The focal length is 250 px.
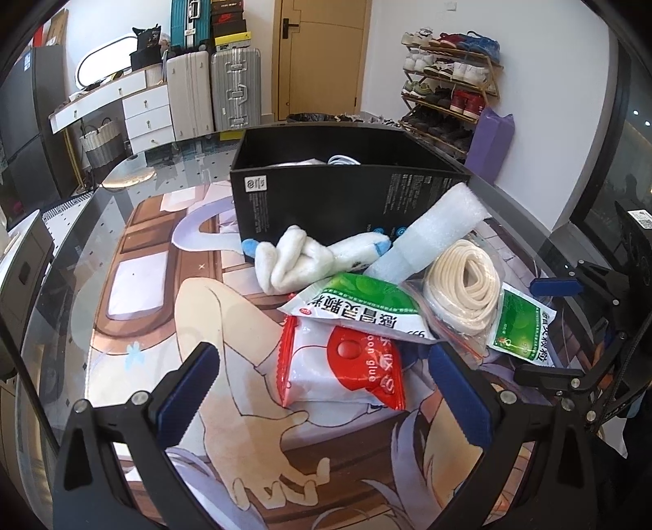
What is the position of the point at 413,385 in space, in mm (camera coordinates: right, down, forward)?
(52, 68, 130)

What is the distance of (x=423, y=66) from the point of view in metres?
1.101

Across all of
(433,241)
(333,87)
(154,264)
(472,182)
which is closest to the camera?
(433,241)

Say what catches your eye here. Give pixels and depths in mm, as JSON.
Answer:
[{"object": "white dresser", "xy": [147, 110], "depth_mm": 1111}, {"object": "black open box", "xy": [346, 184], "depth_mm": 152}, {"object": "shoe rack", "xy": [448, 90], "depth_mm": 1172}, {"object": "green-and-white packet", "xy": [359, 306], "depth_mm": 135}, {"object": "purple bag", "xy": [489, 139], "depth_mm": 1001}, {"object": "red-and-white packet", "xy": [338, 367], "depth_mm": 114}]

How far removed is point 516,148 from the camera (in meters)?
1.040

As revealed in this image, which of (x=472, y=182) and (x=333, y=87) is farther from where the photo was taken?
(x=333, y=87)

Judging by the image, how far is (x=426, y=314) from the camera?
0.149 m

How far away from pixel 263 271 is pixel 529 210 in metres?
1.675

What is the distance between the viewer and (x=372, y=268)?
0.546 feet

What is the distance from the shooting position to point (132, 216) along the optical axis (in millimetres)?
226

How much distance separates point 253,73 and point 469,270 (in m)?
1.825

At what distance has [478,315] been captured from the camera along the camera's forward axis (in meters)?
0.152

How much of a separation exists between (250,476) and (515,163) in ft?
5.715

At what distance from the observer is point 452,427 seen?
0.111 metres

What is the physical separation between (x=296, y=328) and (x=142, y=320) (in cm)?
11.6

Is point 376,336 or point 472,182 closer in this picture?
point 376,336

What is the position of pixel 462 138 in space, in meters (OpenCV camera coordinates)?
(0.858, -0.826, 1.234)

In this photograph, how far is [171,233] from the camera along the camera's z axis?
0.207 metres
